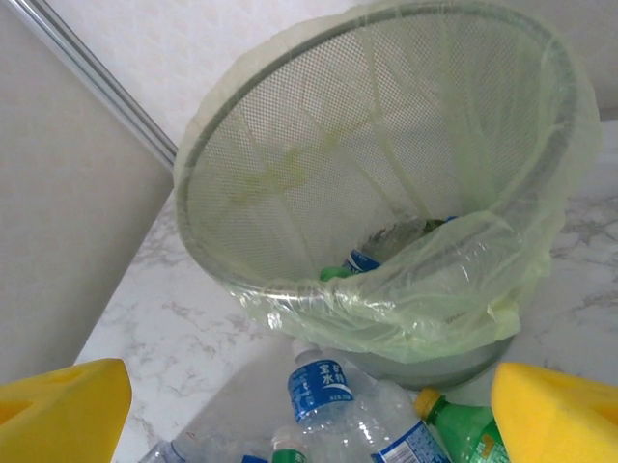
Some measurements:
Prompt: Is the yellow cap inside 0.4 m of the manipulator's finger tips? Format: JSON
Response: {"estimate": true}

Prompt: Is the bottle located at x=396, y=436 inside 0.2 m of the manipulator's finger tips? Format: JSON
Response: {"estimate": false}

